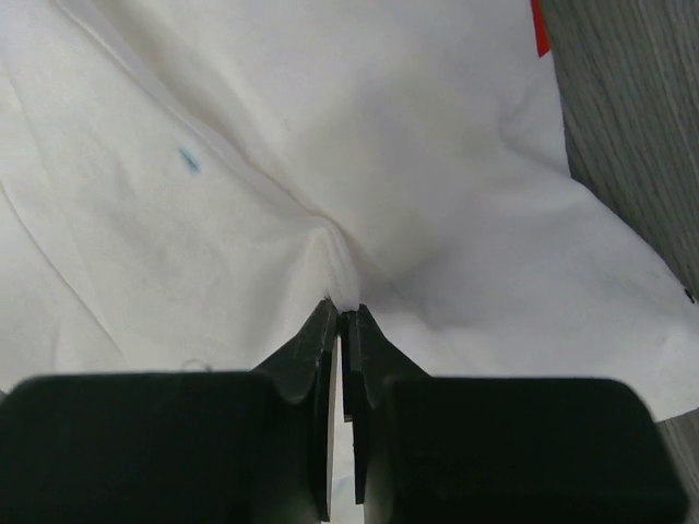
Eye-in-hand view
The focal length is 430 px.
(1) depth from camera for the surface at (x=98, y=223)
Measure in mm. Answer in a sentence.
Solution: It's 140 millimeters away.
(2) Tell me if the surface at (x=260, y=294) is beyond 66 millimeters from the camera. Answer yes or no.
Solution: Yes.
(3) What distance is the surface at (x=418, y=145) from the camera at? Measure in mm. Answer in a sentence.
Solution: It's roughly 127 millimeters from the lens.
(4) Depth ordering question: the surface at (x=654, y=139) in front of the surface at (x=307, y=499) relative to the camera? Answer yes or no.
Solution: No.
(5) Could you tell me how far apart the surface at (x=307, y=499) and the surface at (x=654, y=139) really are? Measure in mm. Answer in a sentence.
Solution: I'd say 163 millimeters.
